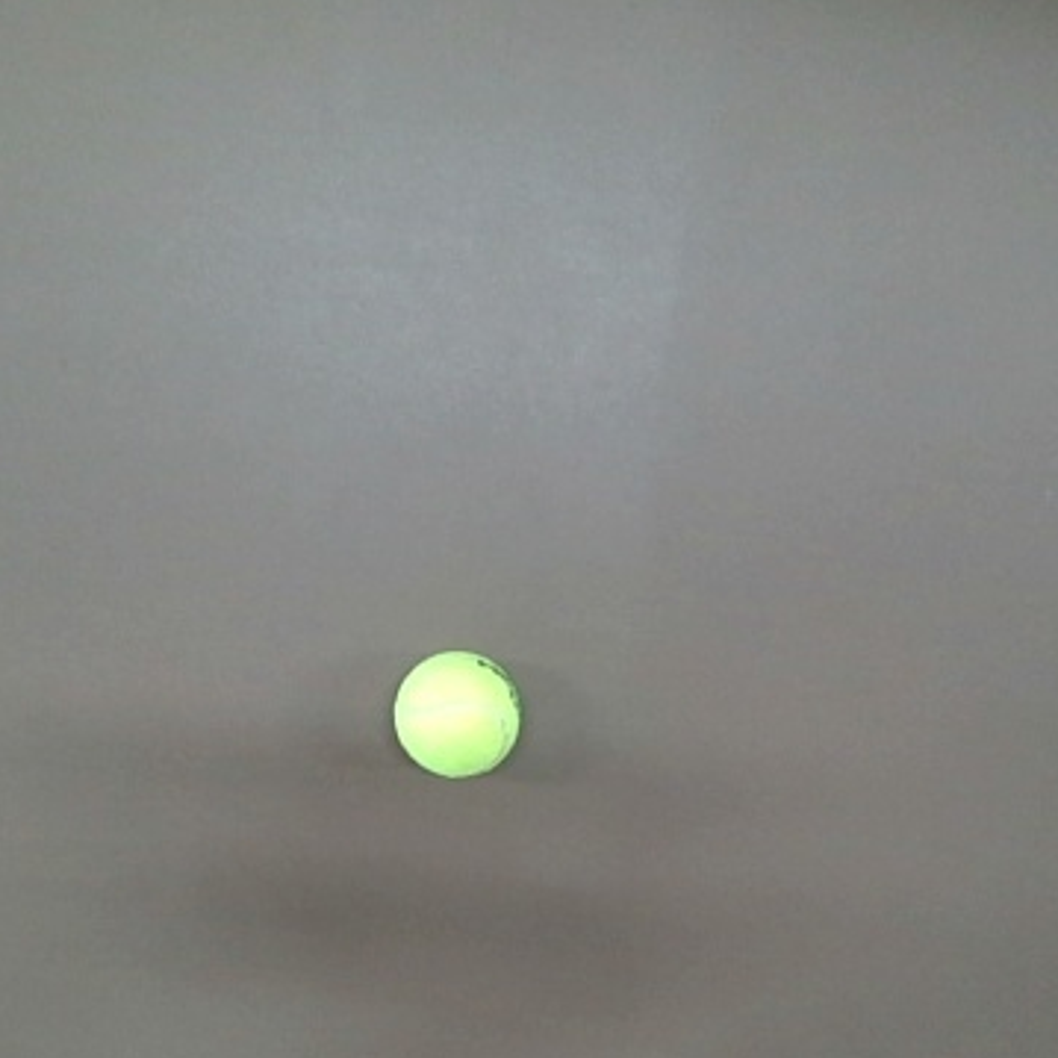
the ball measured width (centimeters): 6.7
